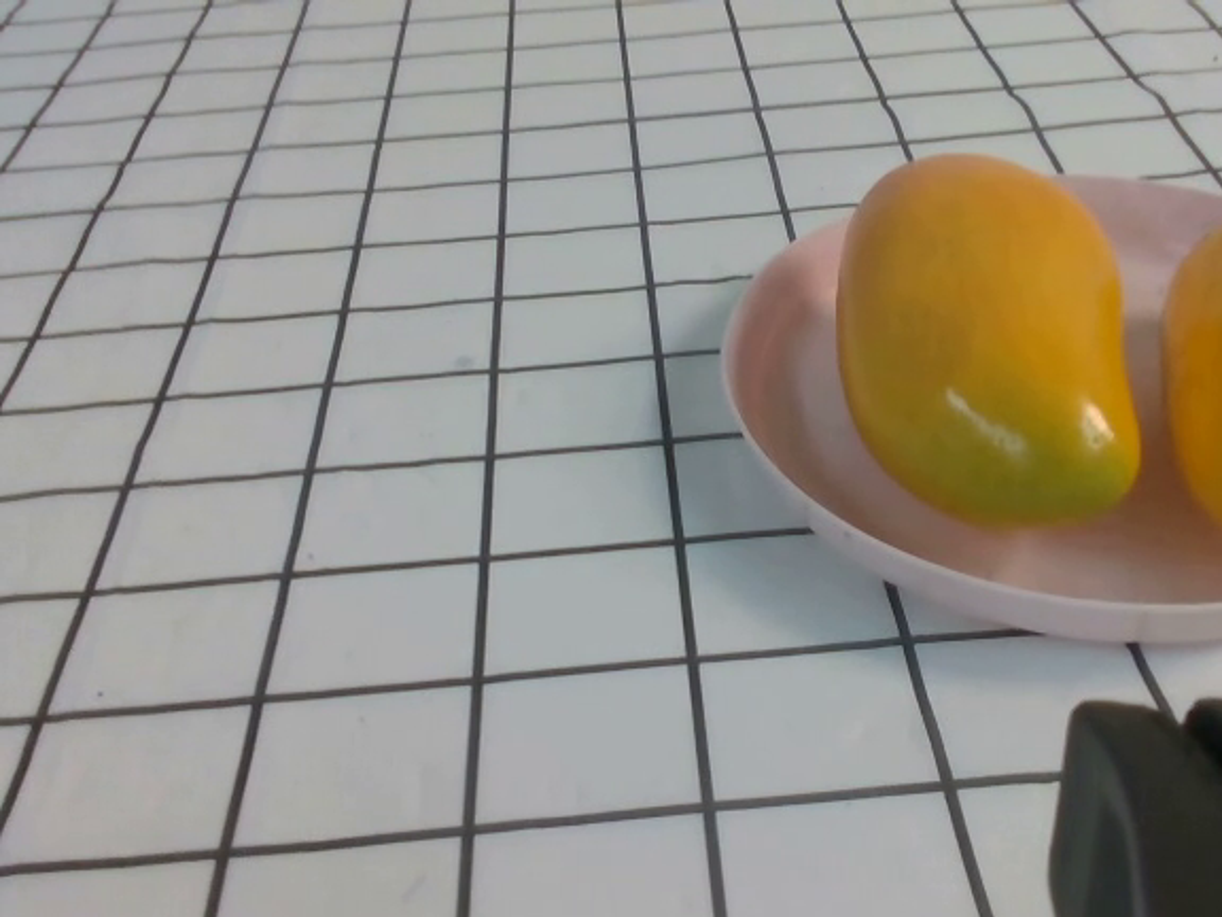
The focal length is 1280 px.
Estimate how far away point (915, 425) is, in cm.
28.4
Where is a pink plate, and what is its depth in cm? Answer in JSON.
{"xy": [796, 457], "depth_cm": 33.3}
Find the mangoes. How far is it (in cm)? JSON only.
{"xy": [989, 338], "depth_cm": 27.9}
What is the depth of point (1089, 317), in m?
0.288
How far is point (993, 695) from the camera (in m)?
0.278
